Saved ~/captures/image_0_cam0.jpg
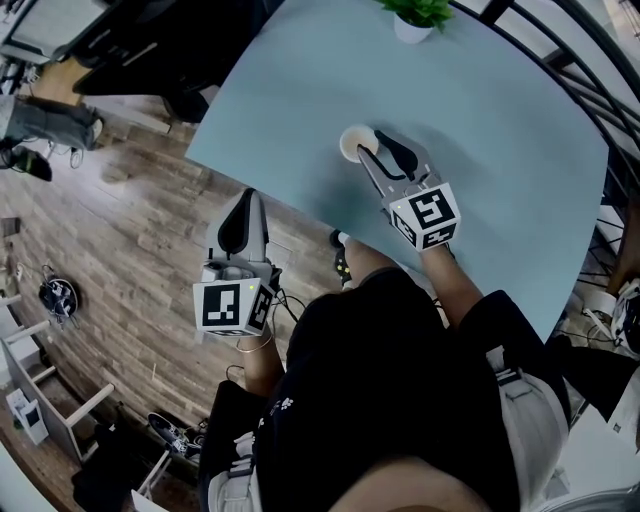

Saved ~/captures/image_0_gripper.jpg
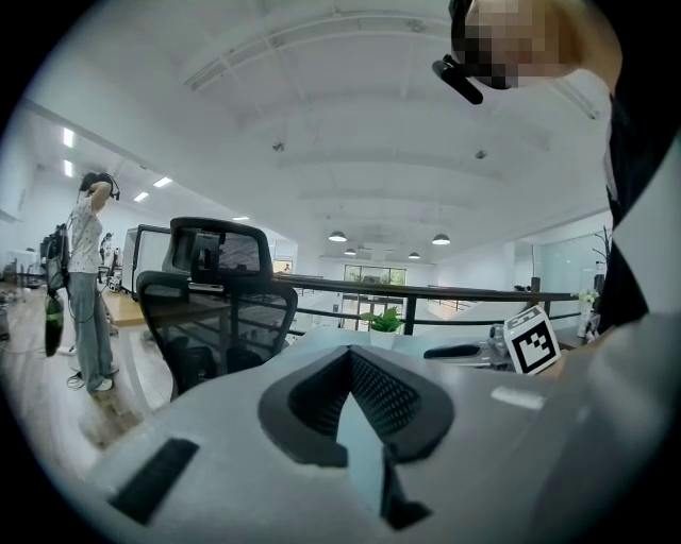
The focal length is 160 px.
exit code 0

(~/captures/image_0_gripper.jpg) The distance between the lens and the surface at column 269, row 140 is 244cm.
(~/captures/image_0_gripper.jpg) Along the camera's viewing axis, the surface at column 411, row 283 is 633cm out.
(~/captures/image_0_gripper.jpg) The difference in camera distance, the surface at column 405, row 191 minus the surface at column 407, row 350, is 325cm.
